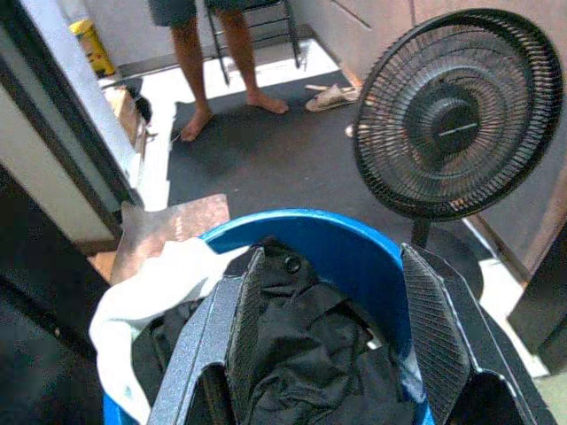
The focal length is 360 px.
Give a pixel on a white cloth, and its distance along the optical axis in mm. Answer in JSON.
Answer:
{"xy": [151, 293], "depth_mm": 351}

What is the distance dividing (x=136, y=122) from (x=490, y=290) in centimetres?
128.1

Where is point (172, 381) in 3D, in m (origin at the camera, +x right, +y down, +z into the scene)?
(-0.022, 0.032, 0.069)

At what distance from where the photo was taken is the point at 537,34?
1.730 ft

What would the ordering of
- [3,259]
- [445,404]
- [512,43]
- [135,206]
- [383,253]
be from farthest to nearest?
1. [135,206]
2. [512,43]
3. [383,253]
4. [3,259]
5. [445,404]

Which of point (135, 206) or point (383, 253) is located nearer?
point (383, 253)

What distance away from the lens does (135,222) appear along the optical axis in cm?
109.1

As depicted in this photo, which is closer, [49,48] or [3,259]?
[3,259]

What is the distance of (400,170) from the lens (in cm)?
61.3

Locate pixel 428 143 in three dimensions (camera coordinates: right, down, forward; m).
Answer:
(0.225, -0.110, 0.591)

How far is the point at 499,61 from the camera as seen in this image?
21.76 inches

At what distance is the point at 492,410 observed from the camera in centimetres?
6.7

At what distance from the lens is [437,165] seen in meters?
0.617

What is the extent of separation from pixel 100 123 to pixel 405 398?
3.378 feet

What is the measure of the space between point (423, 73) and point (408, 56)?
0.118 feet

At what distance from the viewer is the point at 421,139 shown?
1.924 feet

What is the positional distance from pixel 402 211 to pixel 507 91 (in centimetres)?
24.3

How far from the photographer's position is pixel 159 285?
360 mm
